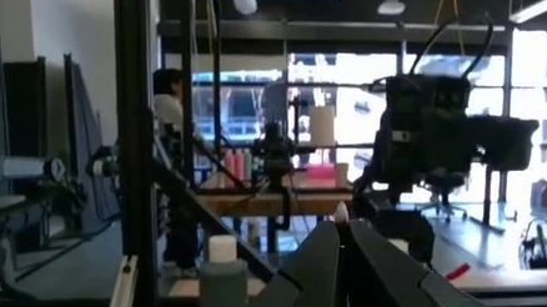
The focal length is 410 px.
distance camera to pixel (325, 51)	440 centimeters
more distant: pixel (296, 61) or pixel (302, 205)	pixel (296, 61)
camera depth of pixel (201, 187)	168 centimeters
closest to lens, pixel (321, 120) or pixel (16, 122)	pixel (321, 120)
